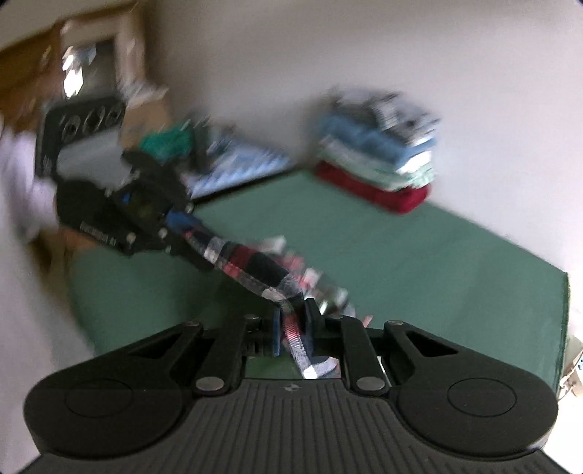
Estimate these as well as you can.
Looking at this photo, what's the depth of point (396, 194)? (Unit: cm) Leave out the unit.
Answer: 56.5
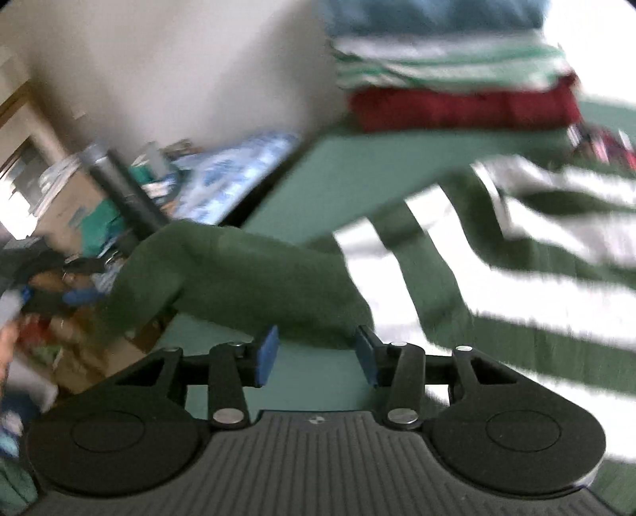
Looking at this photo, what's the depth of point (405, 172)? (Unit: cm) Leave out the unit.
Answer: 26.9
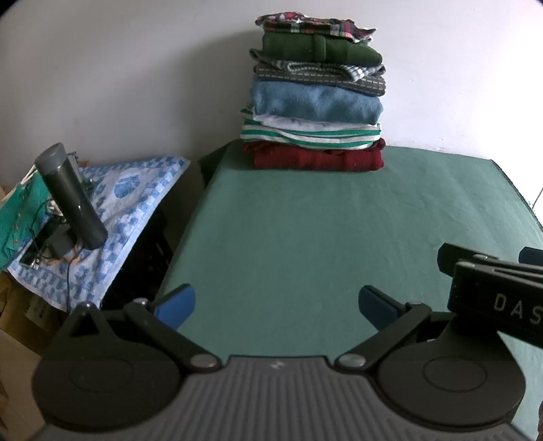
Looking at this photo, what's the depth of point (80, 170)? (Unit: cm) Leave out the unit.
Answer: 60.5
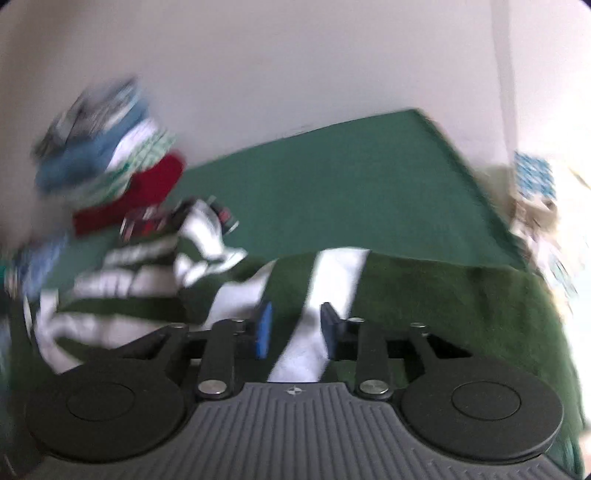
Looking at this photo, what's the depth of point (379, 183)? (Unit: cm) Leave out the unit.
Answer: 27.7
